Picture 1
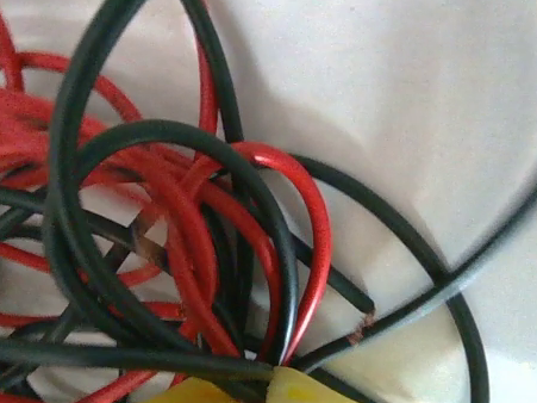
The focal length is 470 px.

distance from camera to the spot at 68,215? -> Its depth is about 6.9 cm.
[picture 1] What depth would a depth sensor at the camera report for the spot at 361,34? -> Maybe 8.7 cm.
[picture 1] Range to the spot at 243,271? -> Around 10.2 cm.
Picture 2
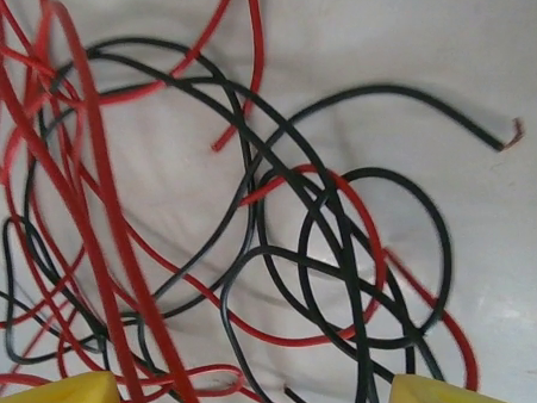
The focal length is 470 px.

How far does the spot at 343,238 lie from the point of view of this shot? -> Around 16.7 cm.
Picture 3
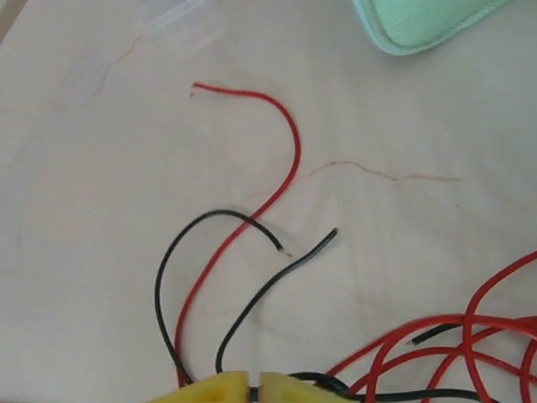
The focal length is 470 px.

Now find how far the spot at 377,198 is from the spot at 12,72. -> Roughly 38.7 cm in a straight line.
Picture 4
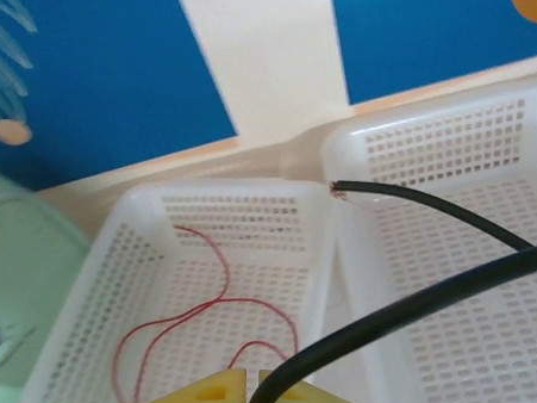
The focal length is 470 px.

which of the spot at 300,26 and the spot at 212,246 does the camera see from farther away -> The spot at 212,246 is deeper.
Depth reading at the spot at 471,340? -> It's about 43.9 cm away.
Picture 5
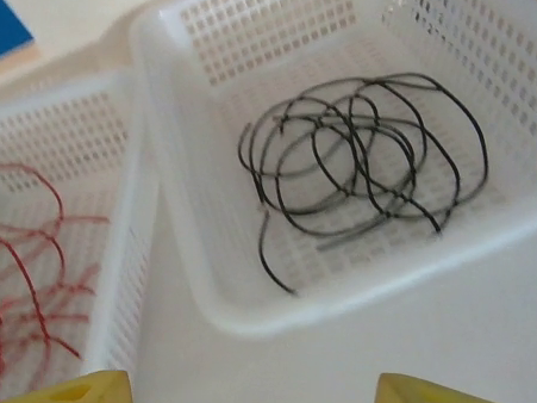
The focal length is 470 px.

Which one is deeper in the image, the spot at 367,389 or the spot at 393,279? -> The spot at 367,389 is deeper.
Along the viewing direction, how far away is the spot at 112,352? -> The depth is 26.9 cm.
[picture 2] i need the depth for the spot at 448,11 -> The spot at 448,11 sits about 14.1 cm away.
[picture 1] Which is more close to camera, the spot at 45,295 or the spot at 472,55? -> The spot at 472,55, by the look of it.
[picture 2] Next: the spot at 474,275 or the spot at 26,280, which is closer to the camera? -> Closer: the spot at 474,275
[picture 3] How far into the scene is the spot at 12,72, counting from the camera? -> The spot at 12,72 sits about 45.1 cm away.
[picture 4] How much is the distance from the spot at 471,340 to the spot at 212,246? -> Best guess: 30.3 cm.
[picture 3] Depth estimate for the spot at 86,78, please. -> Somewhere near 39.6 cm.
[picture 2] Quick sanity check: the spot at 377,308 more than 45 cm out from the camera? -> No
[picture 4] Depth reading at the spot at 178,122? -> I'd estimate 50.4 cm.
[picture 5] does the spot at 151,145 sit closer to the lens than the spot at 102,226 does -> Yes
